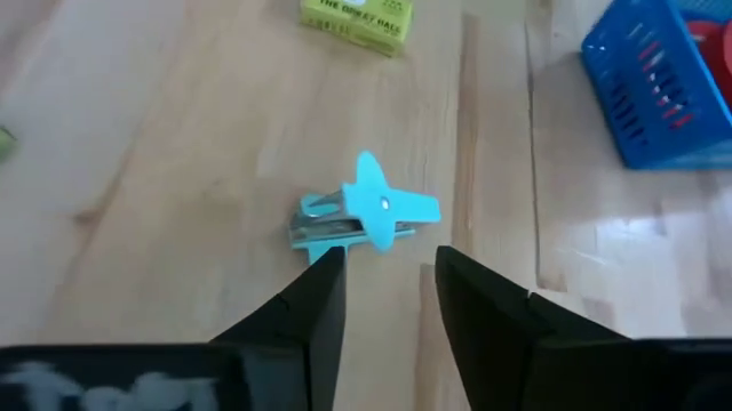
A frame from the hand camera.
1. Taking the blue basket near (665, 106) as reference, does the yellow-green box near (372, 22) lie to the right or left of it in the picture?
left
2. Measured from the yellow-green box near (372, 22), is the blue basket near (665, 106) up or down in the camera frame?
down
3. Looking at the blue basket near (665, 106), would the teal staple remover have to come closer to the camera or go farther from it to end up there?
farther
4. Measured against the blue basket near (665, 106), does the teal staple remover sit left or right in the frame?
left
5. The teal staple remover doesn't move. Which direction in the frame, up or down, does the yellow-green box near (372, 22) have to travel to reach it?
down
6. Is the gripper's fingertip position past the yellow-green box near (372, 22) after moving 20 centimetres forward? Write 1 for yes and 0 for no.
1
